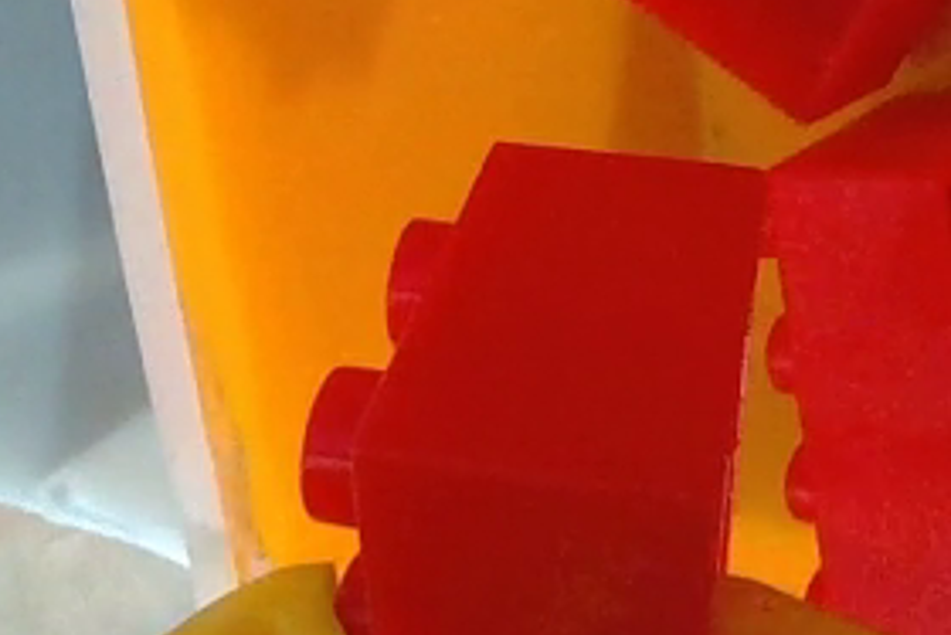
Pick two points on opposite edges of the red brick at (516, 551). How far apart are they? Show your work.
Real size ≈ 1.9 cm
Opposite edges: (362, 535), (716, 574)
Size in the image = √((716 − 362)² + (574 − 535)²) = 356 px
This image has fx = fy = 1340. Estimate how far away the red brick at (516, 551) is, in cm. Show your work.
Depth = focal length × real size ÷ size in the image = 1340 × 1.9 ÷ 356 = 7.2 cm
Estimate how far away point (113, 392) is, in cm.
25.3
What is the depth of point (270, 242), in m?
0.13
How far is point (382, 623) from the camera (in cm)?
7.5
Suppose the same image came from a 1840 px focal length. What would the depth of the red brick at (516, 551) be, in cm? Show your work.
Depth = focal length × real size ÷ size in the image = 1840 × 1.9 ÷ 356 = 9.8 cm
